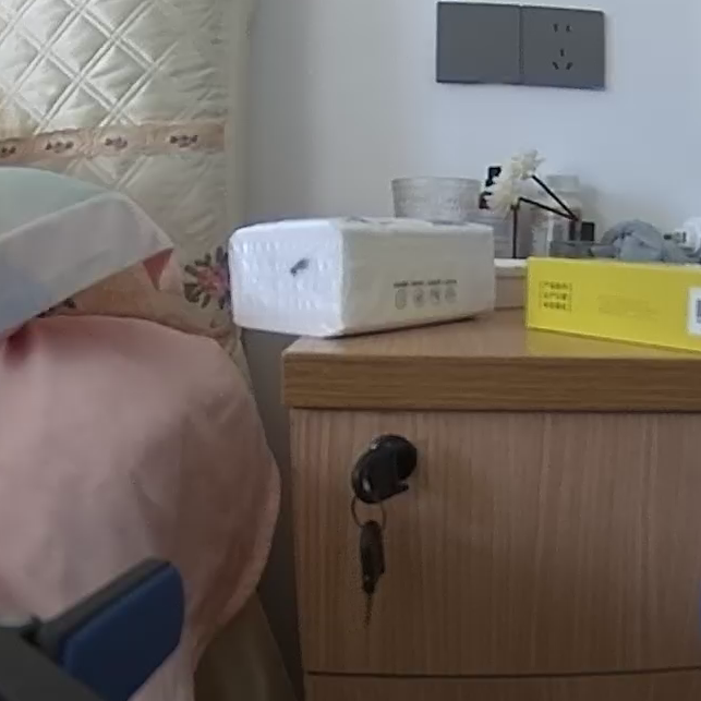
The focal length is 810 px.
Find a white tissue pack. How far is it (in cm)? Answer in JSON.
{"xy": [364, 276], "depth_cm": 39.6}
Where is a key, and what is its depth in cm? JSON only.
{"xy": [375, 529], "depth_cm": 34.8}
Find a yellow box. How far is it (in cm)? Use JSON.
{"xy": [667, 309], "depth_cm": 38.3}
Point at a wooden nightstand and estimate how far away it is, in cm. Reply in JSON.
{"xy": [645, 529], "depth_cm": 37.9}
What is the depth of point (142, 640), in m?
0.116
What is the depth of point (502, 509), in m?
0.375
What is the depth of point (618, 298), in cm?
40.3
